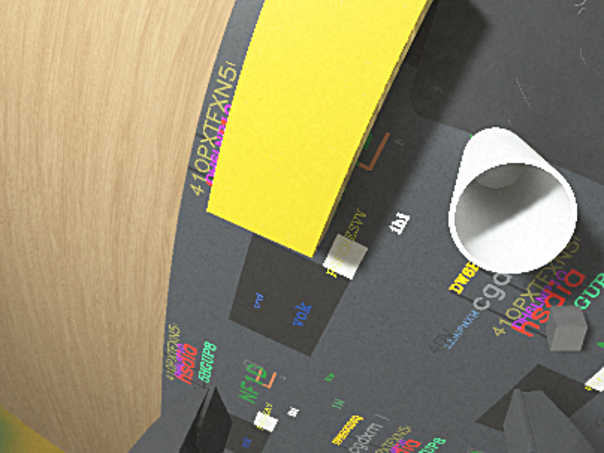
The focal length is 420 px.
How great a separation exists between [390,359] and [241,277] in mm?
183

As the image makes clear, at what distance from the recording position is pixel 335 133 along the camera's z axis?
0.903 feet

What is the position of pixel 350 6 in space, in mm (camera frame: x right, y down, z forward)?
(23, -136, 232)

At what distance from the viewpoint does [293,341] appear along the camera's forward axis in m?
0.456

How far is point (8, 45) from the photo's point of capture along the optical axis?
4.230 ft

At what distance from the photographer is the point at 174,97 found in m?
1.194

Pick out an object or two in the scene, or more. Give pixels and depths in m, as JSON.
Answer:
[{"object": "cup", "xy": [509, 205], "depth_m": 0.276}, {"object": "block", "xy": [565, 328], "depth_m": 0.308}, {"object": "box", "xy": [317, 78], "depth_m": 0.261}]

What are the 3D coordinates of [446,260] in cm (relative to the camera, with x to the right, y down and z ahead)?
(12.7, 3.0, 35.0)

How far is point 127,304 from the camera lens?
5.702ft

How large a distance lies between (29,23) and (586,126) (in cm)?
172.1

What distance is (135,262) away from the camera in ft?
5.206

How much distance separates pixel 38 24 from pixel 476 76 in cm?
158.6

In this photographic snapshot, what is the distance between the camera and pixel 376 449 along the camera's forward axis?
525mm

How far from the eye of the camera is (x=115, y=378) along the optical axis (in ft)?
7.017
